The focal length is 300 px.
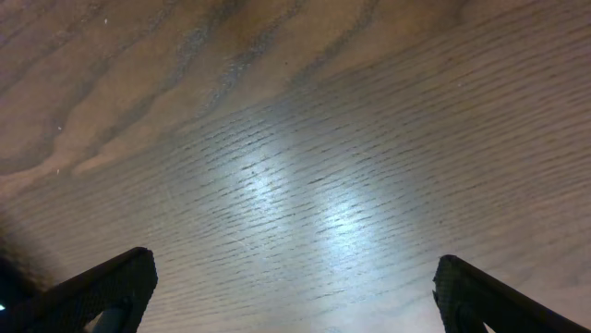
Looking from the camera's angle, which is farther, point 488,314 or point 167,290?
point 167,290

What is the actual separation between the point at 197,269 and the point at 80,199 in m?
0.088

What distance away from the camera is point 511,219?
168 millimetres

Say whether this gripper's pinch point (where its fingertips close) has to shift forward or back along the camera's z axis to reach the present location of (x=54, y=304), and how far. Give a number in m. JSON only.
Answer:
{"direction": "back", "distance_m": 0.033}

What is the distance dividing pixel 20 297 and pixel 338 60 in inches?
11.40

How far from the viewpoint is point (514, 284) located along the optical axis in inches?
7.48

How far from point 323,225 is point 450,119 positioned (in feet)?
0.296

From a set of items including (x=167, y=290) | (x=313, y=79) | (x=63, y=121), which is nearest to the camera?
(x=313, y=79)

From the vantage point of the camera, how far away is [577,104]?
13.6 cm

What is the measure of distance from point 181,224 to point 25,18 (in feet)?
0.431

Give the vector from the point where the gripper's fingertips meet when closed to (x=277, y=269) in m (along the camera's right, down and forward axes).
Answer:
(-0.010, 0.036, 0.109)

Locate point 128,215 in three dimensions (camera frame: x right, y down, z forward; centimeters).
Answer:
(-10.6, 3.3, 19.3)

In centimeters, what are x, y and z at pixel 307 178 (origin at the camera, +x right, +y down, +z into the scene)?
(0.8, 0.8, 16.8)

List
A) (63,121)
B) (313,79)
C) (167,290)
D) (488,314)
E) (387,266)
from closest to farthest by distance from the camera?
(488,314)
(313,79)
(63,121)
(387,266)
(167,290)

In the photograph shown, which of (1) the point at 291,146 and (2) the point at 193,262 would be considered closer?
(1) the point at 291,146

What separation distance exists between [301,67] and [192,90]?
0.183 feet

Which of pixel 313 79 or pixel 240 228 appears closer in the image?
pixel 313 79

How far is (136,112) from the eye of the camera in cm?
15.9

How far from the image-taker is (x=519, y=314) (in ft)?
0.206

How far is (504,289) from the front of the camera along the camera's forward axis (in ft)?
0.233

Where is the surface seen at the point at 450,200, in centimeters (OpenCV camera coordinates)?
(8.7, 1.9, 16.6)

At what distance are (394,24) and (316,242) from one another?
12.9cm

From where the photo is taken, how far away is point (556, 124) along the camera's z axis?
0.463 ft

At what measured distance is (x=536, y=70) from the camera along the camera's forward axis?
0.431 feet

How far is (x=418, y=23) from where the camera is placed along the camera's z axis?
0.417 ft

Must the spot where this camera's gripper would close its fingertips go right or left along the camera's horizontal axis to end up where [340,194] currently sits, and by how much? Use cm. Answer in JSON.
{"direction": "right", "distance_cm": 2.7}

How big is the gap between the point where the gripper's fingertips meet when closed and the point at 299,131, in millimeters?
80
